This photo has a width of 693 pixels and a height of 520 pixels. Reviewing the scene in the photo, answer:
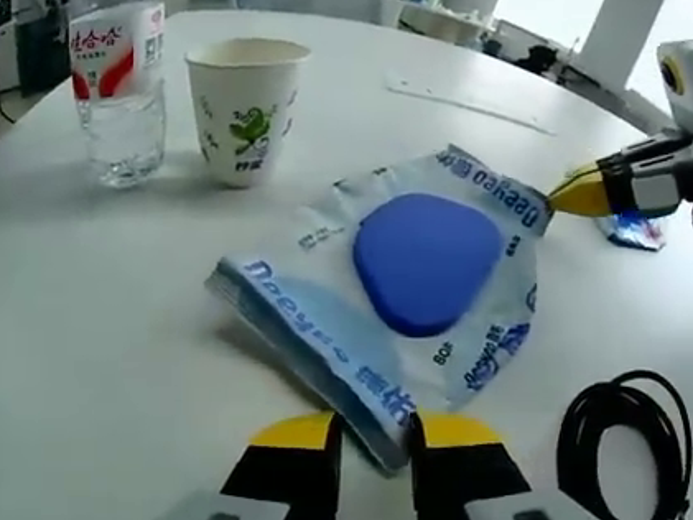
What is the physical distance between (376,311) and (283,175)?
119 millimetres

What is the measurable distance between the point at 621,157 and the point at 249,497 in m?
0.280

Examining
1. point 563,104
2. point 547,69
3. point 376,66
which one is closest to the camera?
point 376,66

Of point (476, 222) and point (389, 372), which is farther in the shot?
point (476, 222)

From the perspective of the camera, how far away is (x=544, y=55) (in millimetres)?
1919

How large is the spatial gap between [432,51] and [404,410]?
0.763m

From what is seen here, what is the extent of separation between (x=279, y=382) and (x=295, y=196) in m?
0.118

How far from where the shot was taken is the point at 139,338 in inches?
5.09

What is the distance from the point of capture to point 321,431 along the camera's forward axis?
0.310 feet

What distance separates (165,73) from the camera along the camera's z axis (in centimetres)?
33.4

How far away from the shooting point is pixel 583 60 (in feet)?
7.057

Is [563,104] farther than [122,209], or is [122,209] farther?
[563,104]

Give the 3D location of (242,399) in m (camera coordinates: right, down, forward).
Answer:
(-0.041, 0.053, 0.123)

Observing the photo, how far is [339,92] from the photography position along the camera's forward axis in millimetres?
349

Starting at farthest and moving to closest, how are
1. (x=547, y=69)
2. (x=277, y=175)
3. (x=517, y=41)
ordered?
(x=517, y=41) > (x=547, y=69) > (x=277, y=175)

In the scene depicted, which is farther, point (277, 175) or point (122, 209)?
point (277, 175)

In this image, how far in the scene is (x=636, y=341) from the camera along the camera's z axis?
18.4cm

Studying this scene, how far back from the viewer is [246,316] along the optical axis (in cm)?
13.6

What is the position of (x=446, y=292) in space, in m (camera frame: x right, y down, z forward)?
(0.048, 0.015, 0.161)

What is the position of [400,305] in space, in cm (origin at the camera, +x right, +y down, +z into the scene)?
(2.4, 2.0, 15.4)

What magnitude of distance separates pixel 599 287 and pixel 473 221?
127mm

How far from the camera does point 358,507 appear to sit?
10.2 centimetres

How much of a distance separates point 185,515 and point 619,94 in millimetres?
3133
